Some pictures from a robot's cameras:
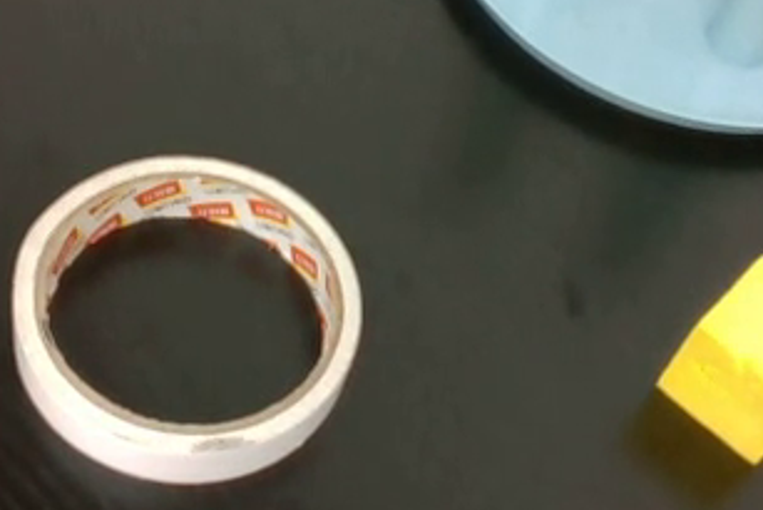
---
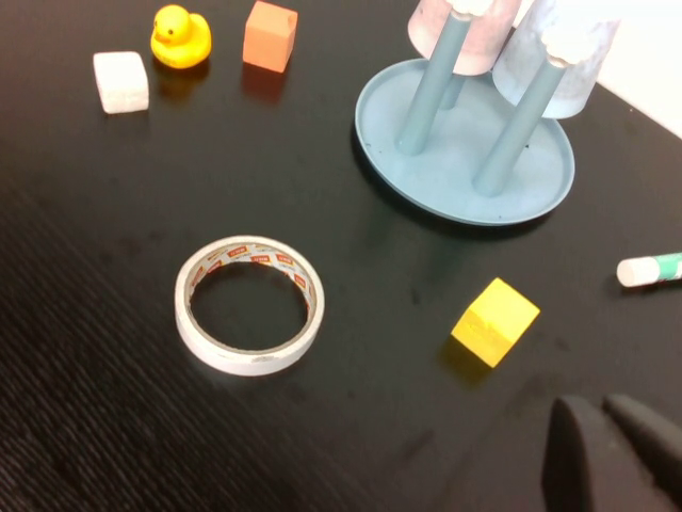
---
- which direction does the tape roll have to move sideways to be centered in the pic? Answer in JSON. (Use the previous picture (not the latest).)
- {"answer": "right"}
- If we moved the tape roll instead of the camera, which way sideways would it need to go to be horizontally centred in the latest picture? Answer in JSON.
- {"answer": "right"}
